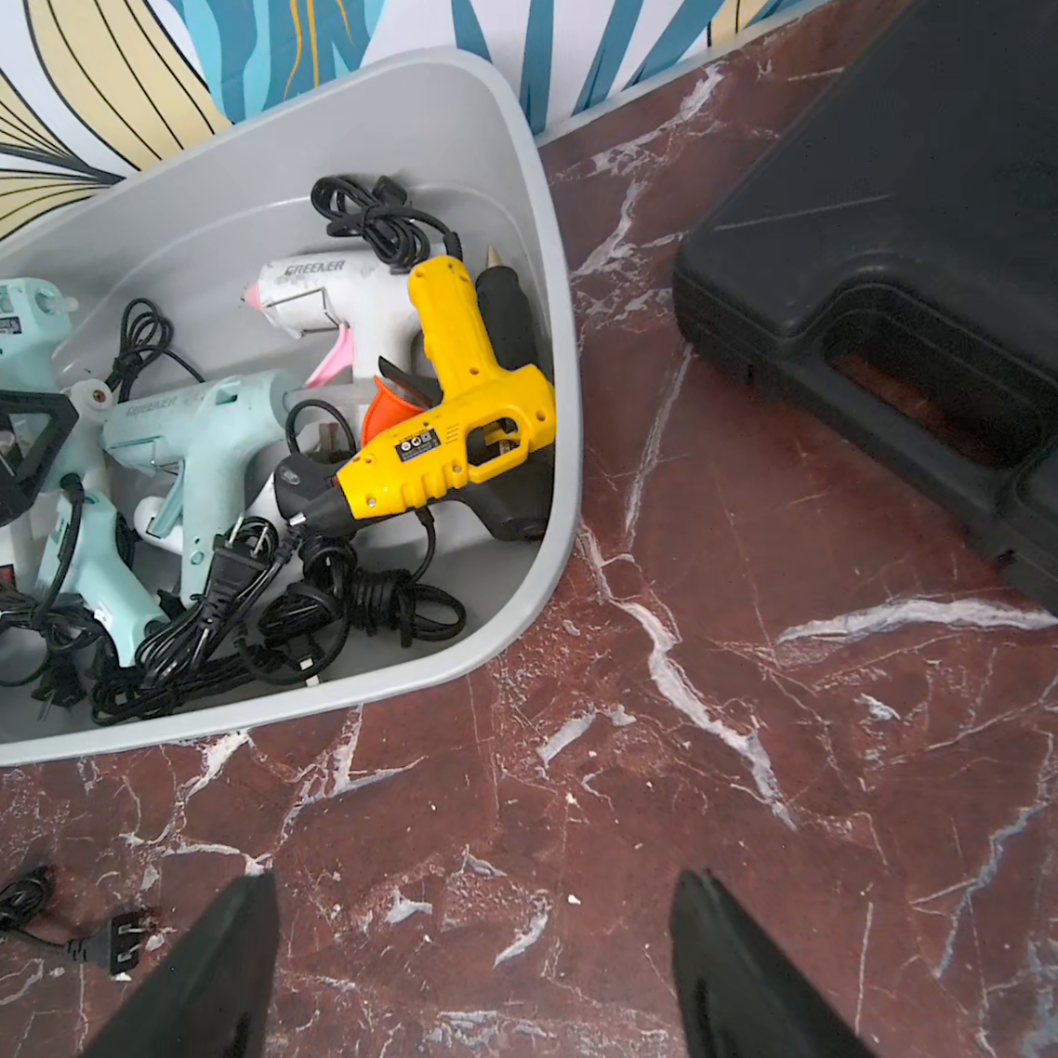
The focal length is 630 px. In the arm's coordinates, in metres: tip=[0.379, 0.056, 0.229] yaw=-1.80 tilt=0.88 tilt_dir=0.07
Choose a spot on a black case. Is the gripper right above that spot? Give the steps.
Black case: pixel (1056, 218)
Where the gripper would land: (632, 841)
Gap right in the image ~ 0.179 m
Gap up in the image ~ 0.203 m
Image right, in the arm's axes = (cos(yaw), sin(yaw)) = (cos(-1.80), sin(-1.80)) = (-0.227, -0.974)
Image up, in the arm's axes = (-sin(yaw), cos(yaw)) = (0.974, -0.227)
Move = gap right * image right + gap up * image up = 0.179 * (-0.227, -0.974) + 0.203 * (0.974, -0.227) = (0.157, -0.220) m
Goal = tip + move = (0.379, 0.056) + (0.157, -0.220) = (0.536, -0.164) m
Length of the move = sqrt(0.157**2 + (-0.220)**2) = 0.270 m
Lined up (within 0.02 m)? 0.270 >= 0.02, so no
